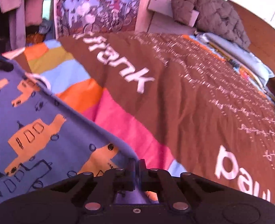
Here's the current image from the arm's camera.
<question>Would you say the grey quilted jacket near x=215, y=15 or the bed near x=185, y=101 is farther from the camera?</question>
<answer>The grey quilted jacket.</answer>
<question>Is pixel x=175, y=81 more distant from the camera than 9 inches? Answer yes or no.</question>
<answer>Yes.</answer>
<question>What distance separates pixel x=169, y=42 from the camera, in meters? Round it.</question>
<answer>About 0.53 meters.</answer>
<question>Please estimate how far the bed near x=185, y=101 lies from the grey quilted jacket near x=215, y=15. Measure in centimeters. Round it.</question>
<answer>About 99 centimeters.</answer>
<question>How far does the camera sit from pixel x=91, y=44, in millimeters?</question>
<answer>About 317 millimeters.</answer>
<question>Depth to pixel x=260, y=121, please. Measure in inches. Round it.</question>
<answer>About 15 inches.</answer>
